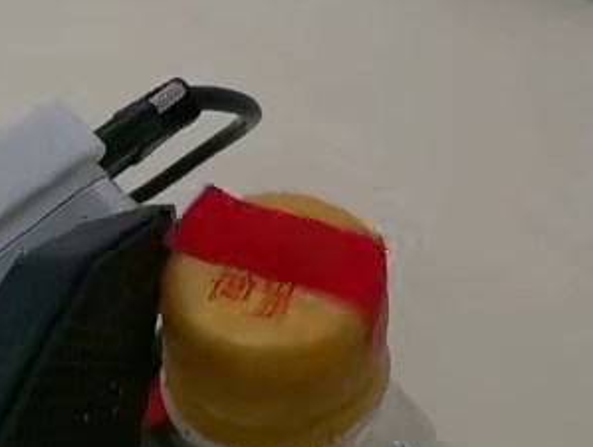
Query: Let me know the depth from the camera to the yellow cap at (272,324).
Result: The depth is 8.9 cm.
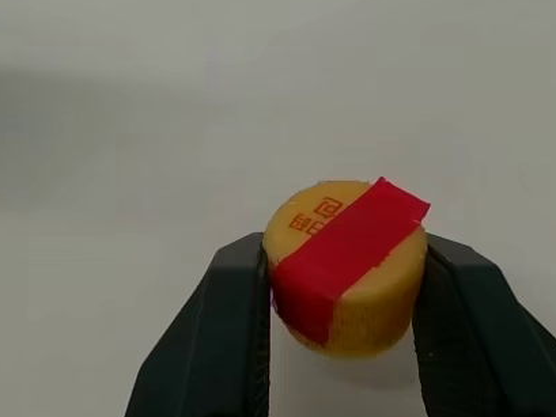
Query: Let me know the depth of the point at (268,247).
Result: The depth is 9.0 cm.
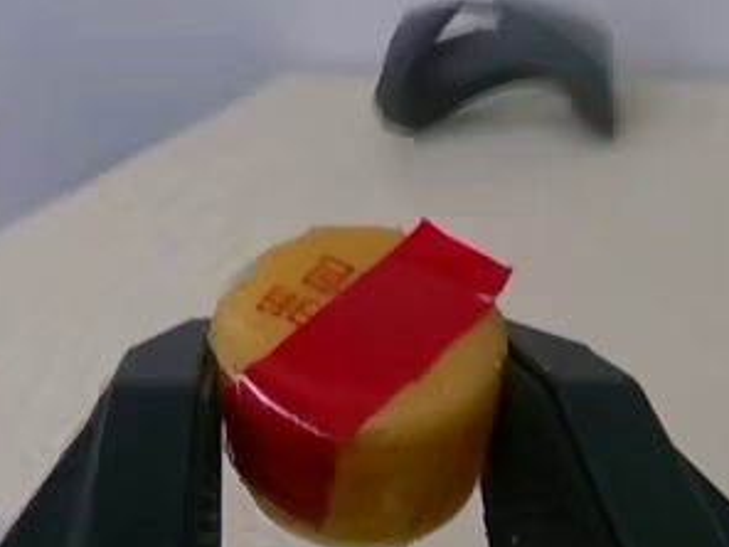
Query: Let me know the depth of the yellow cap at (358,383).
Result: The depth is 8.3 cm.
